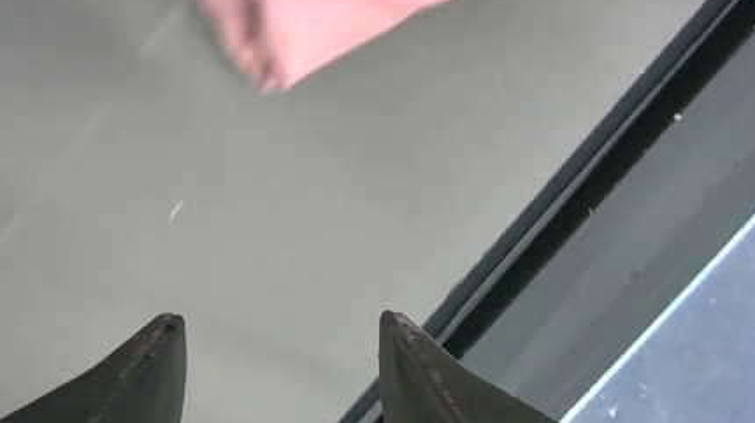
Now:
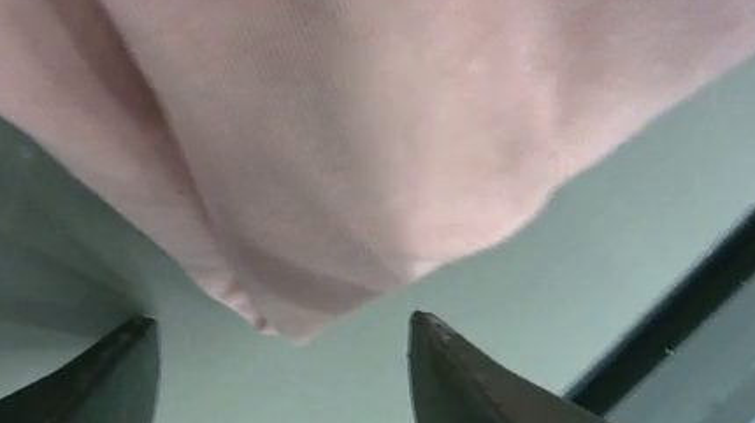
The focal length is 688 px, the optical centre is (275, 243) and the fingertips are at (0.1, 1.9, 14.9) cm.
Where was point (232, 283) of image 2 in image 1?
[246, 31]
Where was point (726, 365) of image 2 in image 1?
[638, 233]
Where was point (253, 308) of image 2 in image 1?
[259, 60]
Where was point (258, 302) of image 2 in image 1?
[263, 54]
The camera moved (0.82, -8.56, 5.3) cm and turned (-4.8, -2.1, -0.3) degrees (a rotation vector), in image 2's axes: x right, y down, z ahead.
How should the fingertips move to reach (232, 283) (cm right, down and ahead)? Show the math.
Match in image 1: (246, 31)
Lens distortion: small
With the camera's turn undone = (246, 31) rotated by (4.8, 2.1, 0.3) degrees = (272, -34)
Shift in y = -34 − 283 = -317 px
Pixels from centre = -34 − 243 = -277 px
Depth = (focal length × move down − pixels from centre × move ahead) / shift = (688 × (-8.56) − (-277) × 5.3) / (-317) = (-5889.28 − (-1468.1)) / (-317) = -4421.18 / (-317) = 13.9 cm
Right of the camera = (x − centre x) × depth / focal length = (232 − 275) × 13.9 / 688 = -0.9 cm
Down from the camera = (y − centre y) × depth / focal length = (283 − 243) × 13.9 / 688 = 0.8 cm
From the fingertips = (right, down, depth) − fingertips = (-0.9, 0.8, 13.9) − (0.1, 1.9, 14.9) = (-1.0, -1.1, -1.0) cm
Is that point where the fingertips would close? maybe
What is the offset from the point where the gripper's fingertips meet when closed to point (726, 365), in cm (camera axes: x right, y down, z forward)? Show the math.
Match in image 1: (638, 233)
Lens distortion: small
With the camera's turn undone = (638, 233) rotated by (4.8, 2.1, 0.3) degrees = (673, 176)
Shift in y = 176 − 365 = -189 px
Pixels from centre = 176 − 243 = -67 px
Depth = (focal length × move down − pixels from centre × move ahead) / shift = (688 × (-8.56) − (-67) × 5.3) / (-189) = (-5889.28 − (-355.1)) / (-189) = -5534.18 / (-189) = 29.3 cm
Right of the camera ≈ 19.4 cm
Down from the camera ≈ 5.3 cm
From the fingertips = (right, down, depth) − fingertips = (19.4, 5.3, 29.3) − (0.1, 1.9, 14.9) = (19.3, 3.4, 14.4) cm
Is that point where the fingertips would close? no
